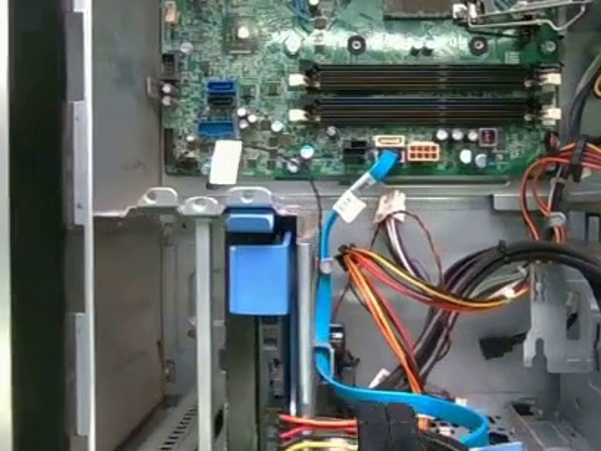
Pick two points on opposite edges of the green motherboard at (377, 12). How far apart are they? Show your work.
Real span ≈ 21.4 cm
Opposite edges: (164, 12), (514, 12)
Apparent span = 514 − 164 = 350 px
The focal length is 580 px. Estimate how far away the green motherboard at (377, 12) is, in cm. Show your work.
Depth = focal length × real span / apparent span = 580 × 21.4 / 350 = 35.5 cm
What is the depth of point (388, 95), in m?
0.36
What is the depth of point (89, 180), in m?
0.21
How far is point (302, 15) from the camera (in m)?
0.35
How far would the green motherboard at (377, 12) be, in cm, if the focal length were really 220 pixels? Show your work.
Depth = focal length × real span / apparent span = 220 × 21.4 / 350 = 13.5 cm
